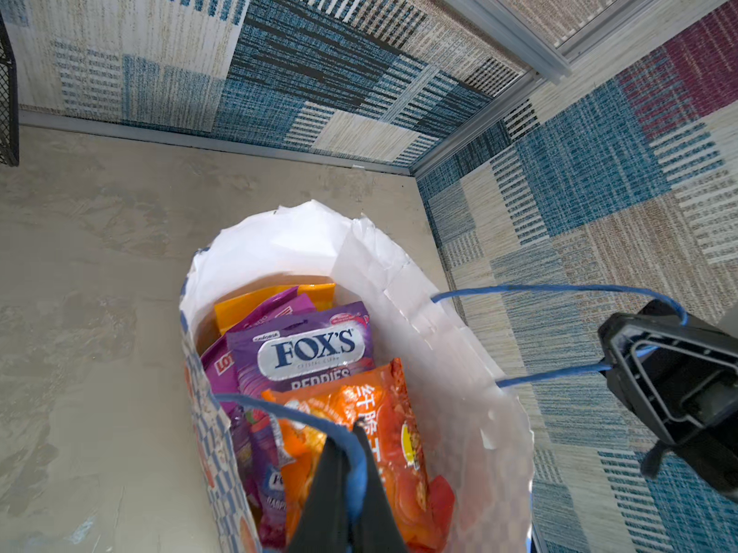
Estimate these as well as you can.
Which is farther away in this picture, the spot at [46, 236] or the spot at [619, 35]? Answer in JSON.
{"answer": "spot at [619, 35]"}
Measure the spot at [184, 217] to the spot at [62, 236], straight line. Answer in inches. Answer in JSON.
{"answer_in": 5.7}
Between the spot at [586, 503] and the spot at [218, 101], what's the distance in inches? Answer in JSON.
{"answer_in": 40.0}
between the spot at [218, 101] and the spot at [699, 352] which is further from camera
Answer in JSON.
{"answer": "spot at [218, 101]"}
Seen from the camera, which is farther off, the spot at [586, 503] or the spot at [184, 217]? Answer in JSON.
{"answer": "spot at [586, 503]"}
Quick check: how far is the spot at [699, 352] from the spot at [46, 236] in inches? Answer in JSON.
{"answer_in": 23.7}
